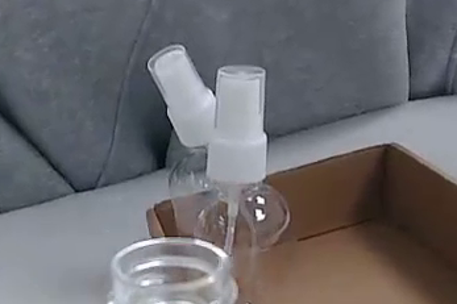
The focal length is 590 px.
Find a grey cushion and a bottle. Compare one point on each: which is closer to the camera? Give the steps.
Grey cushion: pixel (366, 8), depth ≈ 37.1 cm
Bottle: pixel (191, 103), depth ≈ 25.8 cm
Depths: 25.8 < 37.1
Answer: bottle
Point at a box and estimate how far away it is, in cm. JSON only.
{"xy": [402, 261], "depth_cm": 33.6}
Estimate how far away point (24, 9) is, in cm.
36.0
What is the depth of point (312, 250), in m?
0.360
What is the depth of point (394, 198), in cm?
35.6
